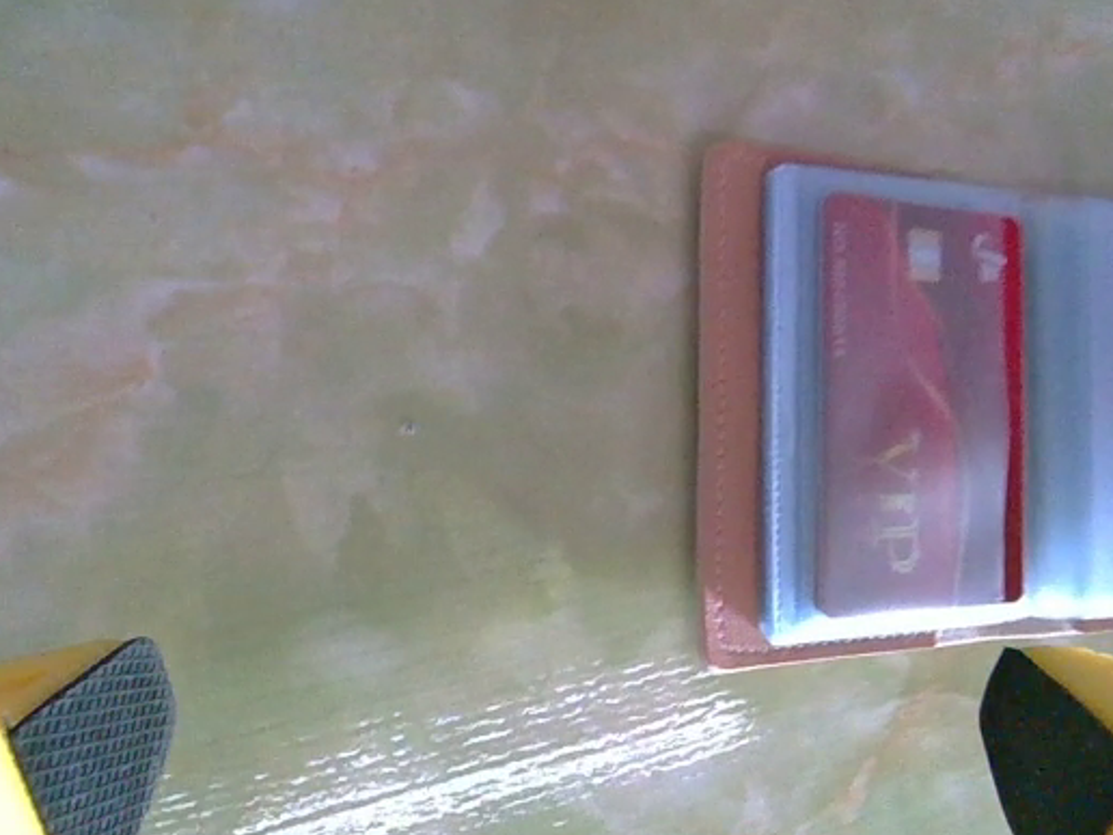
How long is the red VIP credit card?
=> 84 millimetres.
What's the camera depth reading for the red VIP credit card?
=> 179 millimetres.
